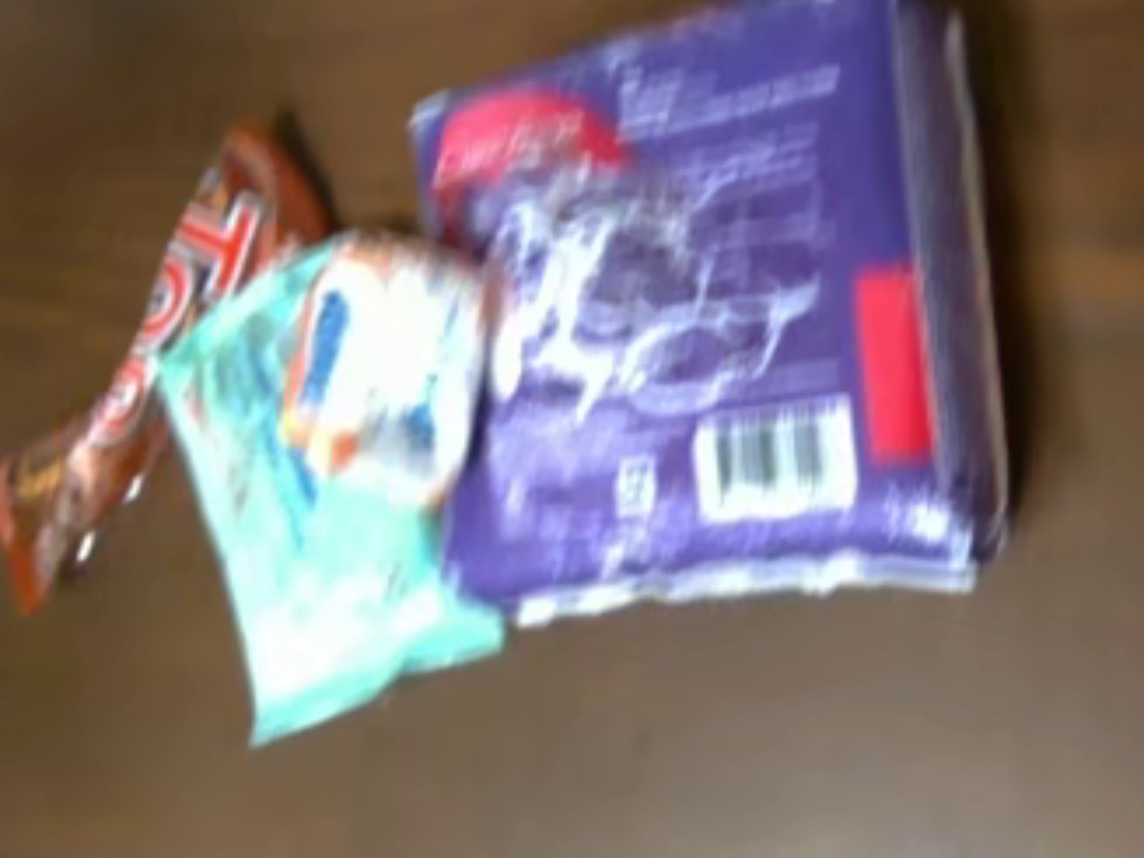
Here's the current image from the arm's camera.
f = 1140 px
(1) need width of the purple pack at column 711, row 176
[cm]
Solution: 10.4 cm
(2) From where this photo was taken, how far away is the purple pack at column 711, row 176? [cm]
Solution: 23.8 cm
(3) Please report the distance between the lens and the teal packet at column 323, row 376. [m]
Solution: 0.248 m
